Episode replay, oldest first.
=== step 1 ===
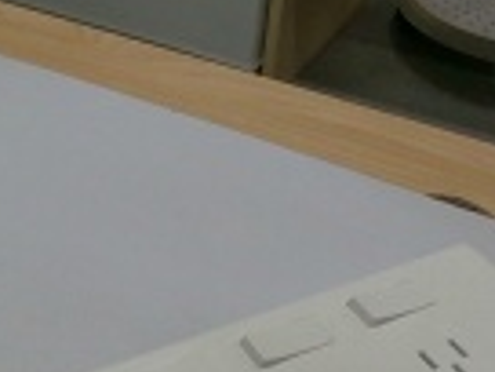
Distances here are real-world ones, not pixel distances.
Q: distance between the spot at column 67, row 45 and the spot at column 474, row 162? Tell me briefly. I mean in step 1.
26.1 cm or so.
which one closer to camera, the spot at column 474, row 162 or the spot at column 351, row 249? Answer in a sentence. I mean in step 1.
The spot at column 351, row 249 is closer.
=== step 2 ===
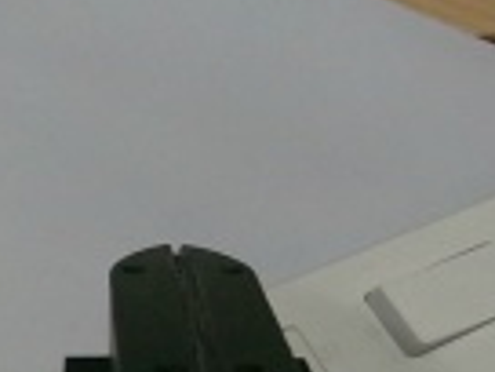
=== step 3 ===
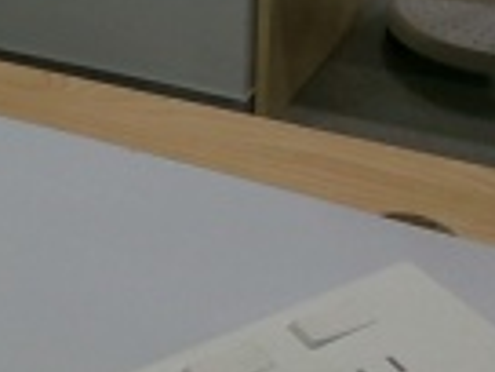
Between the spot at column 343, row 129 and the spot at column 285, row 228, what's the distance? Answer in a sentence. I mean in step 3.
I get 137.5 cm.
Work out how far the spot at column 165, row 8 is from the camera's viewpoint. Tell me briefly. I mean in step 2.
Maybe 22.4 cm.
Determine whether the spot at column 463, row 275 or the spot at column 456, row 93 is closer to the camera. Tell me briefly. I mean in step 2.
Going with the spot at column 463, row 275.
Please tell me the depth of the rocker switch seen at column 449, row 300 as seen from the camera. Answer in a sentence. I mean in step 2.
It's 14.6 cm away.
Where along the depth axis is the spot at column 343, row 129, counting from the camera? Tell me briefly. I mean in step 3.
Approximately 173.7 cm.
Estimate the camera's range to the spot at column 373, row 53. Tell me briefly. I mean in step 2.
22.6 cm or so.
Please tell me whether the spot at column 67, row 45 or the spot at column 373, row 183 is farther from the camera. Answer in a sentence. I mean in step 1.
The spot at column 67, row 45 is the more distant one.
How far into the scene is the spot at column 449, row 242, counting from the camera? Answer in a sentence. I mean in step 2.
I'd estimate 15.7 cm.
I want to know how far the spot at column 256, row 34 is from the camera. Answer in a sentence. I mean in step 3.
That's 159.2 cm.
